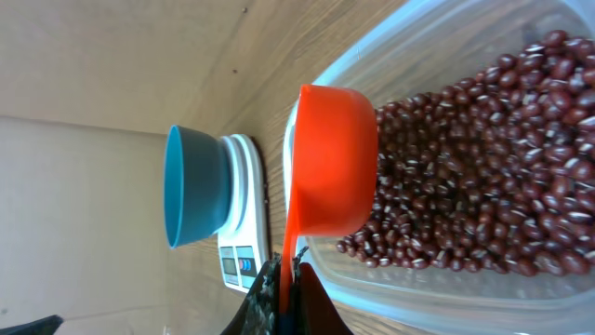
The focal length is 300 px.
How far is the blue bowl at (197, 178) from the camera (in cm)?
38.0
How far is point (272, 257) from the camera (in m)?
0.365
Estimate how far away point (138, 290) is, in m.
1.043
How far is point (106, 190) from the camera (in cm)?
101.9
